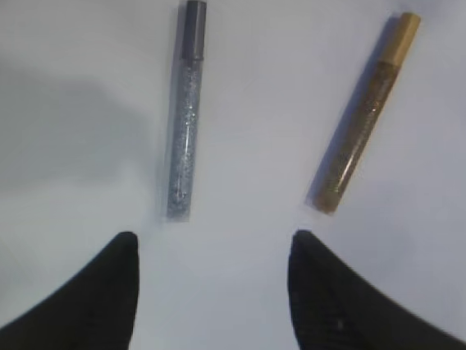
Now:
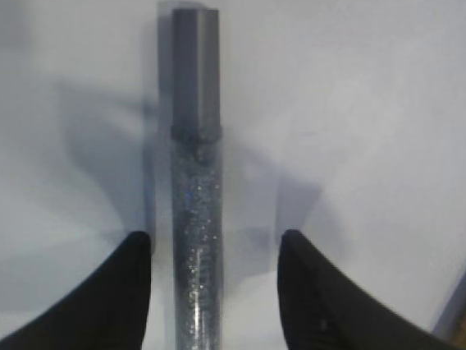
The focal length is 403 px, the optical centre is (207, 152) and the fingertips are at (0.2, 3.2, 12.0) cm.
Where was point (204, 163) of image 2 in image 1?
[194, 69]
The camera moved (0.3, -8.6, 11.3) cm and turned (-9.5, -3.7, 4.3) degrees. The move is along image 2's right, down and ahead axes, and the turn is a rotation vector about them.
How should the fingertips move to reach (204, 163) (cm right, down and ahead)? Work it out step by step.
Same point in image 1: (194, 69)
Lens distortion: small
Corrected for the turn = (194, 69) rotated by (9.5, 3.7, -4.3) degrees = (211, -3)
Disparity in y = -3 − 163 = -166 px
Pixels from centre = -3 − 152 = -155 px
Depth = (focal length × move down − pixels from centre × move ahead) ÷ disparity = (403 × (-8.6) − (-155) × 11.3) ÷ (-166) = (-3465.8 − (-1751.5)) ÷ (-166) = -1714.3 ÷ (-166) = 10.3 cm
Right of the camera = (x − centre x) × depth ÷ focal length = (204 − 207) × 10.3 ÷ 403 = -0.1 cm
Down from the camera = (y − centre y) × depth ÷ focal length = (163 − 152) × 10.3 ÷ 403 = 0.3 cm
Offset = (right, down, depth) − fingertips = (-0.1, 0.3, 10.3) − (0.2, 3.2, 12.0) = (-0.3, -2.9, -1.7) cm
Between the fingers? no
